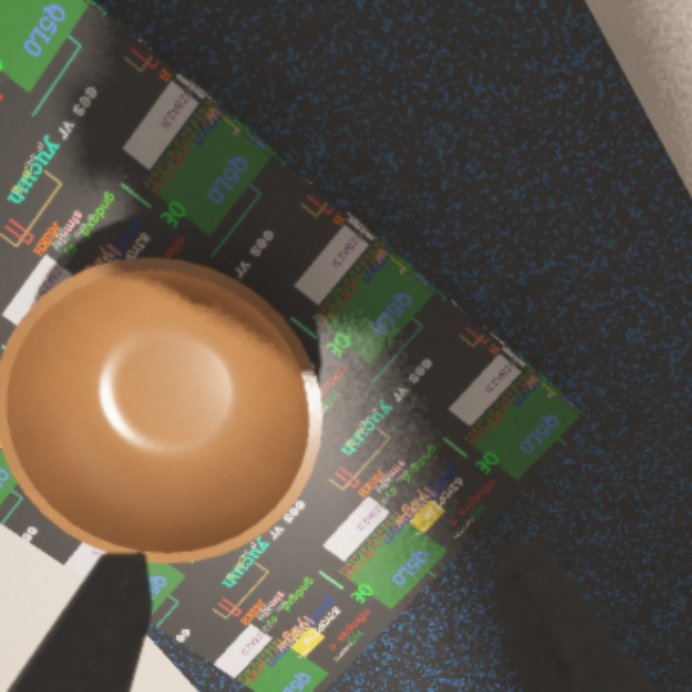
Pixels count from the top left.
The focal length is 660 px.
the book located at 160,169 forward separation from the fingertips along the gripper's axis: 0.099 m.
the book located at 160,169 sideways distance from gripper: 0.041 m to the left.
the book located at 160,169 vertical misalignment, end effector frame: 0.047 m up.
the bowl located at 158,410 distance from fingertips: 0.102 m.
